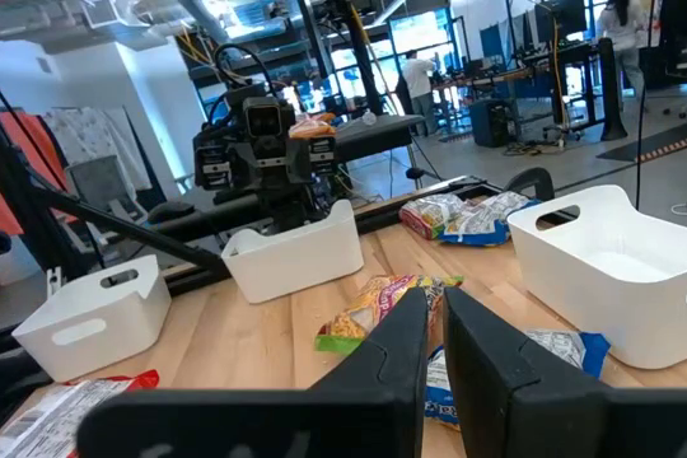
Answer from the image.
Input: How far is the white tray seen at (654, 284) in front of your fingers, counting only the direction they point? Report lengths in inches. Digits only.
Output: 6.2
Input: left or right for the white tray seen at (654, 284)
Output: right
